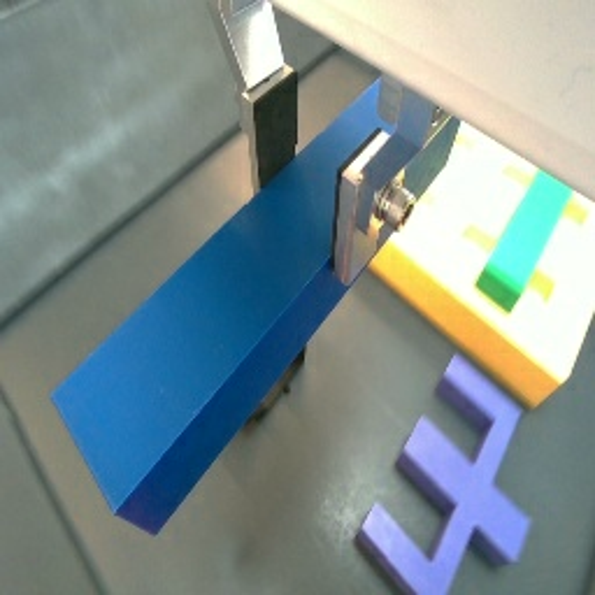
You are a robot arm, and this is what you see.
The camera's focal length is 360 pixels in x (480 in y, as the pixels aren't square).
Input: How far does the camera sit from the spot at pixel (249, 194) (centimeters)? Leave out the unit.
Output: 48.6
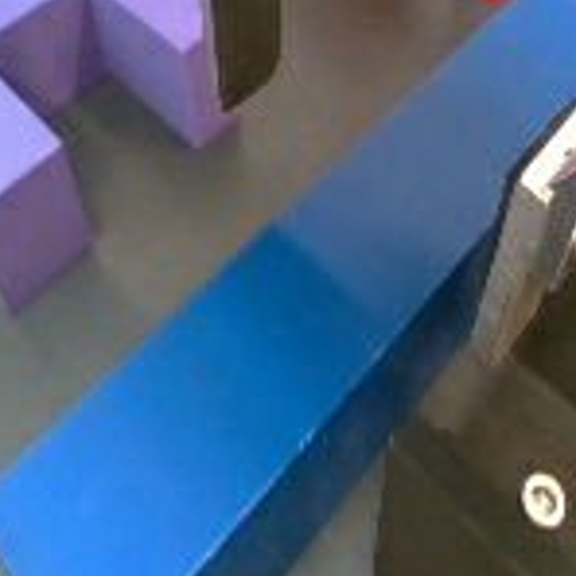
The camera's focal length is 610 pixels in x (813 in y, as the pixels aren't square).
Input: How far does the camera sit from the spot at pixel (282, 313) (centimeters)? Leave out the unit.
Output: 12.9
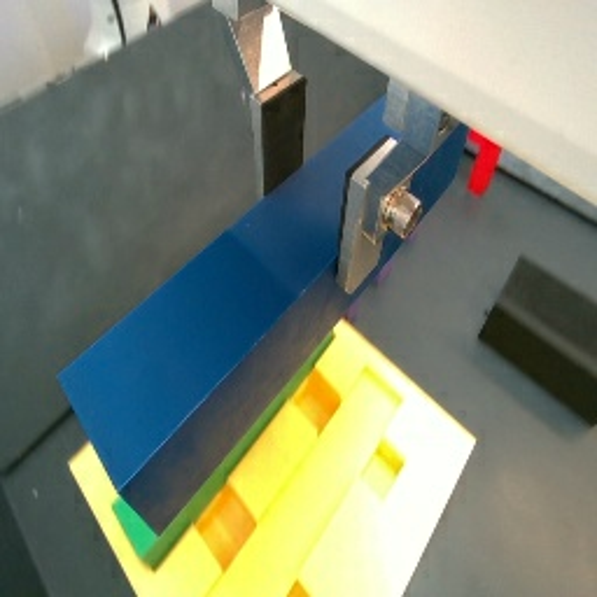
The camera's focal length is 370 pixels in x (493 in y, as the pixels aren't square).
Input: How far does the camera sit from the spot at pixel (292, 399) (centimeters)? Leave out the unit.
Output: 32.0
